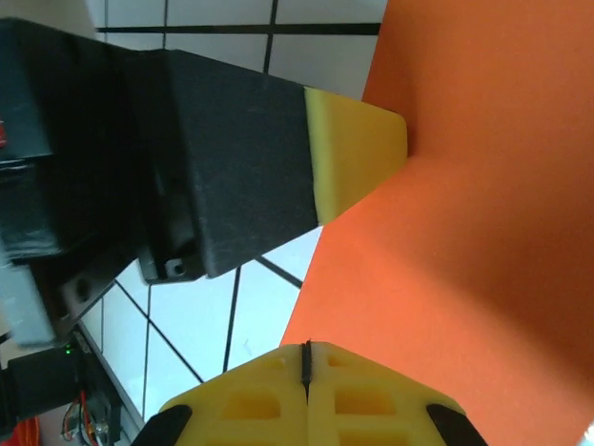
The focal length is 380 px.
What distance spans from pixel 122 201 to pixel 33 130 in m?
0.031

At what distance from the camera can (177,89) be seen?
3.45 inches

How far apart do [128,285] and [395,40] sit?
0.276 metres

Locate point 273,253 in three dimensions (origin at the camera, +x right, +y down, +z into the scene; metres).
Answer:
(-0.011, 0.014, 0.172)

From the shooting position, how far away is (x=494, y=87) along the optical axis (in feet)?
0.327

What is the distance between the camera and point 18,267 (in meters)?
0.076

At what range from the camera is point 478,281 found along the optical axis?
108mm

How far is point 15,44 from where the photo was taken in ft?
0.216

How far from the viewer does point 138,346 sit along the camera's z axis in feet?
0.999

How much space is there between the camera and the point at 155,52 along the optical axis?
9.1 cm

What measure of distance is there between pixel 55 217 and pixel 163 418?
4.4cm

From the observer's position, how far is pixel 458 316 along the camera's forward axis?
0.113m

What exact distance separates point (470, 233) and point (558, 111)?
0.122 ft

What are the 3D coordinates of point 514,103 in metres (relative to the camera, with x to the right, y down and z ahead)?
(0.056, -0.031, 0.097)

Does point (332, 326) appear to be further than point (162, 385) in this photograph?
No

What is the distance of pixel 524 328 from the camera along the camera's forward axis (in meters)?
0.100

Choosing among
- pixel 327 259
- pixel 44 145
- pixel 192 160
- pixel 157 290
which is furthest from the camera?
pixel 157 290

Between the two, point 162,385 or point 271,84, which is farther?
point 162,385

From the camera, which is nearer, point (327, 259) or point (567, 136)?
point (567, 136)

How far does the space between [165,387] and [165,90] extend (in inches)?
9.76

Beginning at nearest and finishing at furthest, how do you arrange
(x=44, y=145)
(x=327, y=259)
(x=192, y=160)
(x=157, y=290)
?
(x=44, y=145) < (x=192, y=160) < (x=327, y=259) < (x=157, y=290)

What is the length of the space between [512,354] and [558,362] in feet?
0.035

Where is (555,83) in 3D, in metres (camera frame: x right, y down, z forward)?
(0.063, -0.034, 0.090)
